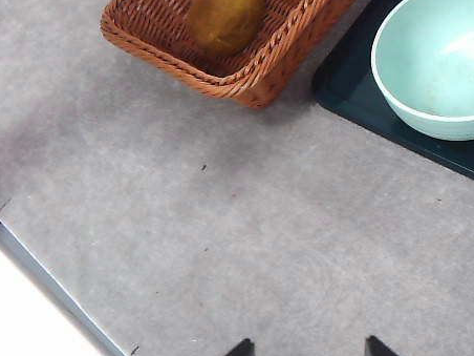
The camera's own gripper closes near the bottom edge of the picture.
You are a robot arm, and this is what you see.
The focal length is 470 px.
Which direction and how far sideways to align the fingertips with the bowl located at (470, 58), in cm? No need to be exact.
12 cm to the right or so.
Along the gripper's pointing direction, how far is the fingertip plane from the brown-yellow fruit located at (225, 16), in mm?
334 mm or so.
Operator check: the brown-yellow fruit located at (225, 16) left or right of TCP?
I'm going with left.
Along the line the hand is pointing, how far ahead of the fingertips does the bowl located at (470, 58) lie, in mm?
283 mm ahead.
